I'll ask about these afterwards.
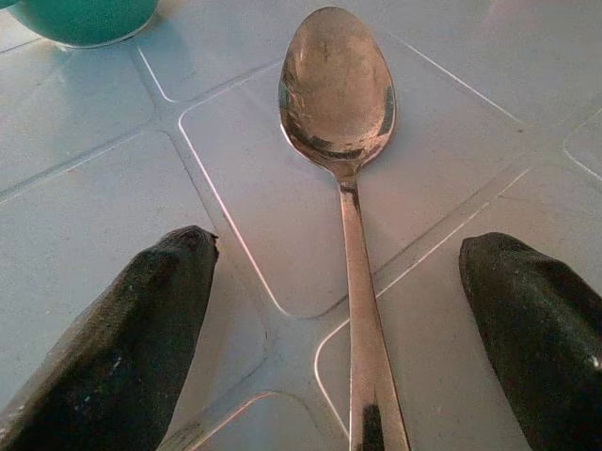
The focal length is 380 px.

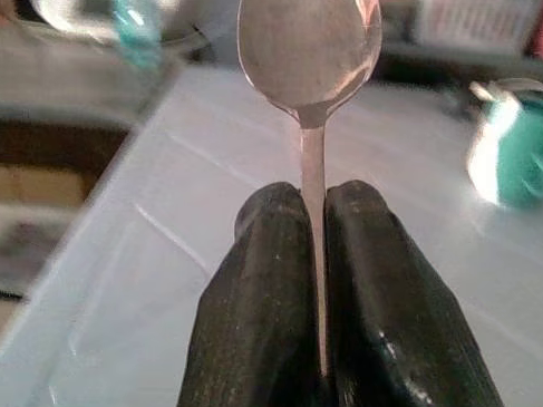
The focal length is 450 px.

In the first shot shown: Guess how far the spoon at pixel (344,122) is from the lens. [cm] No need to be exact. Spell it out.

Thirteen centimetres.

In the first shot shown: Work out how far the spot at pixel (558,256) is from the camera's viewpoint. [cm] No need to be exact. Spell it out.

Ten centimetres.

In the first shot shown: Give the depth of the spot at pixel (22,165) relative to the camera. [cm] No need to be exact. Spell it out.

Fourteen centimetres.

